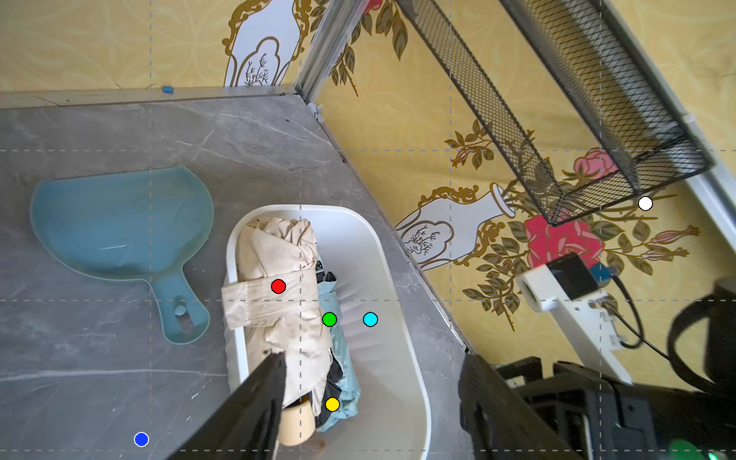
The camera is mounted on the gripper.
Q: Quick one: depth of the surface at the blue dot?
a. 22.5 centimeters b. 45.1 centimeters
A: a
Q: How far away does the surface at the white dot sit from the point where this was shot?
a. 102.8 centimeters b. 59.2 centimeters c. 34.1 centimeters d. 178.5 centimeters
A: c
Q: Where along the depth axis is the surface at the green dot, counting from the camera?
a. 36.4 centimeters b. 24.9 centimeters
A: b
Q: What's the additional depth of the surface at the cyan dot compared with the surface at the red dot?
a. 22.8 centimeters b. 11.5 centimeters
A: b
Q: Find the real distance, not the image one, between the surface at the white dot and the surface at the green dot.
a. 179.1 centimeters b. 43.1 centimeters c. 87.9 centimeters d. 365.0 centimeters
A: b
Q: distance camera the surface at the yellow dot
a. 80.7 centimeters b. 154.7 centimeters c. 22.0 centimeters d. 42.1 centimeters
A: c
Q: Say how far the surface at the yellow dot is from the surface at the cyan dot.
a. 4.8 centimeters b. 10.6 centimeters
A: b
